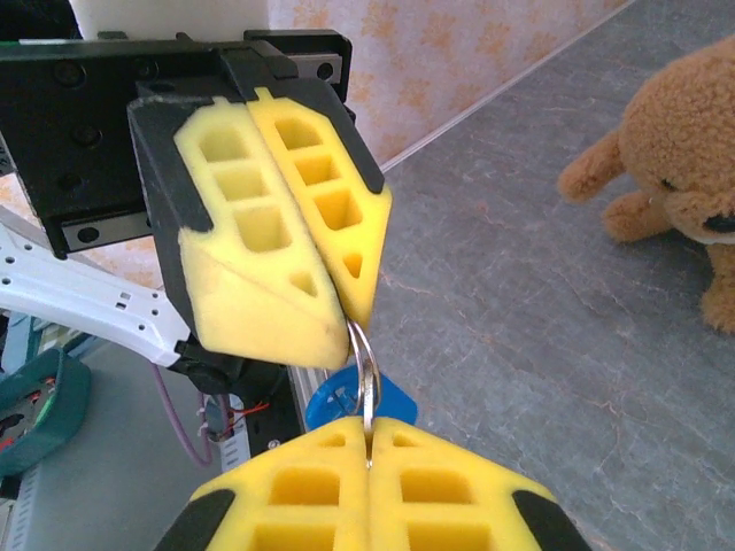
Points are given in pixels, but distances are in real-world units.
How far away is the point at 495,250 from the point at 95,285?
16.02 inches

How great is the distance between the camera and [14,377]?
73.2cm

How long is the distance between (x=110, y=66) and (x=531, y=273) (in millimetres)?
436

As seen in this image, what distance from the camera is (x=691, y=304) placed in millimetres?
385

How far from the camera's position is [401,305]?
1.743 ft

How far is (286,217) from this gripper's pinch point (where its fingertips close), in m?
0.05

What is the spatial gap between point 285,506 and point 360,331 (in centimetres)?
3.9

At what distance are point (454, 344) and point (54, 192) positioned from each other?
0.40 m

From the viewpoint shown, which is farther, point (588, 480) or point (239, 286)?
point (588, 480)

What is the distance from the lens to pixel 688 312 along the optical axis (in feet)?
1.25

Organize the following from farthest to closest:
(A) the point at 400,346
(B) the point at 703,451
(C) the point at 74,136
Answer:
1. (A) the point at 400,346
2. (B) the point at 703,451
3. (C) the point at 74,136

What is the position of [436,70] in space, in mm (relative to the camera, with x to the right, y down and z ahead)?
(101, -312, 694)

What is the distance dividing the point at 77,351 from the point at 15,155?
83.3 cm

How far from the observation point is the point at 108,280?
0.41 meters

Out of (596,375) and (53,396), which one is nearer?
(596,375)

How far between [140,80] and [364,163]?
61 mm

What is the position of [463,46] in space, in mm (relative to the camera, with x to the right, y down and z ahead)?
(139, -343, 680)

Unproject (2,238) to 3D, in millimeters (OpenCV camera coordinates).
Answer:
(-306, -28, 368)

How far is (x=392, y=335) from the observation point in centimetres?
51.4

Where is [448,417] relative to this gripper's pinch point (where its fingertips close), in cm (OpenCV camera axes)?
(7.3, 10.5, 33.8)

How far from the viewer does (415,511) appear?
0.197ft

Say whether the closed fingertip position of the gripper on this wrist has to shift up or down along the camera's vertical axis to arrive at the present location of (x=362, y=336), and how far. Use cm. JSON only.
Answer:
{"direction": "up", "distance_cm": 2.2}

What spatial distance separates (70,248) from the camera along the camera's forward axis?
139 mm

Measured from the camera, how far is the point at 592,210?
0.48 m

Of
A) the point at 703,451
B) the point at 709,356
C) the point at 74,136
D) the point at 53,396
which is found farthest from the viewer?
the point at 53,396

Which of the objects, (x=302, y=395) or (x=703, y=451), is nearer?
(x=703, y=451)

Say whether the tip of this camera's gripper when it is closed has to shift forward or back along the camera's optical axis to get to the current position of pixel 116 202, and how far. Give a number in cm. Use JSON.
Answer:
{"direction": "forward", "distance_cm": 4.0}
